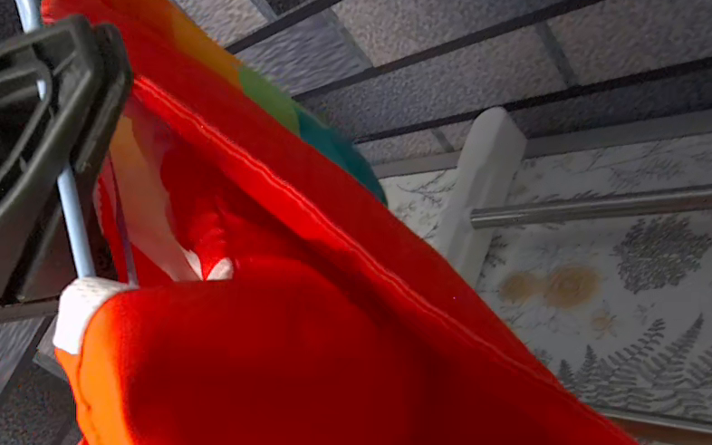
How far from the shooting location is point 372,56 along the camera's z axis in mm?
688

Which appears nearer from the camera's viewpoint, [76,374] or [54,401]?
[76,374]

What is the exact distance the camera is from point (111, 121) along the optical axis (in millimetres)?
135

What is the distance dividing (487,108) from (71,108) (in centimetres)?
59.8

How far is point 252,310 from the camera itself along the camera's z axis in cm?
14.8

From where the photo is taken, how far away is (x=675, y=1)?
21.54 inches

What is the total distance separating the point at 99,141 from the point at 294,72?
0.63m

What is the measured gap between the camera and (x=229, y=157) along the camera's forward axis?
6.60 inches

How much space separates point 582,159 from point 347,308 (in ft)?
1.60

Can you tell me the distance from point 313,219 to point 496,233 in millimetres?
468

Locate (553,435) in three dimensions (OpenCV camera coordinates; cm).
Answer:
(5.0, 5.4, 18.2)

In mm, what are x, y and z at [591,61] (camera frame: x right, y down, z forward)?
(185, -123, 609)

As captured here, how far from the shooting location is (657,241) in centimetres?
53.2

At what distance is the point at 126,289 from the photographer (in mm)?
130

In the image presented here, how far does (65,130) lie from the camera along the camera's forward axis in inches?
5.09

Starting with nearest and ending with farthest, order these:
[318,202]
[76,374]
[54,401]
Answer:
[76,374], [318,202], [54,401]

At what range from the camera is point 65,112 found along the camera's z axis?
127 mm

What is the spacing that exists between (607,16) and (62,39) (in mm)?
520

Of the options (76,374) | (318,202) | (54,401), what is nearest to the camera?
(76,374)

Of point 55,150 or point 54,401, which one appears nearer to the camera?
point 55,150

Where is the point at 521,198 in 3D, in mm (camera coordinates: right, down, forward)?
(139, -17, 628)

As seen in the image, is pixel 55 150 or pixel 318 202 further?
pixel 318 202

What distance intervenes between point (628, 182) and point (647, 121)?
68 mm
